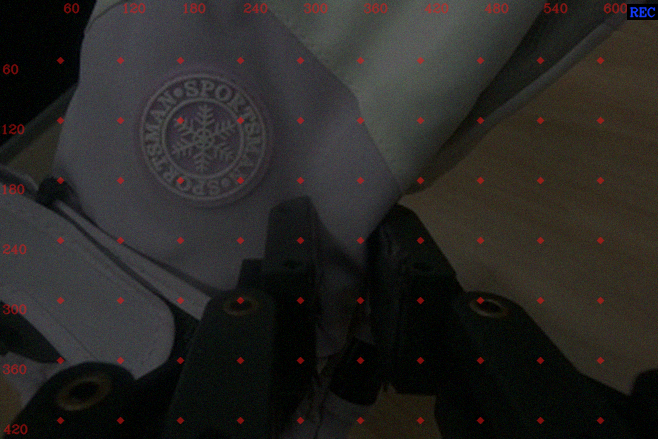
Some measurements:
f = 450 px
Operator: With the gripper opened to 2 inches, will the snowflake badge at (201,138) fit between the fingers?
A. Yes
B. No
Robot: A.
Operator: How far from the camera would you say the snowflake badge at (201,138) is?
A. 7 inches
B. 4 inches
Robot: B.
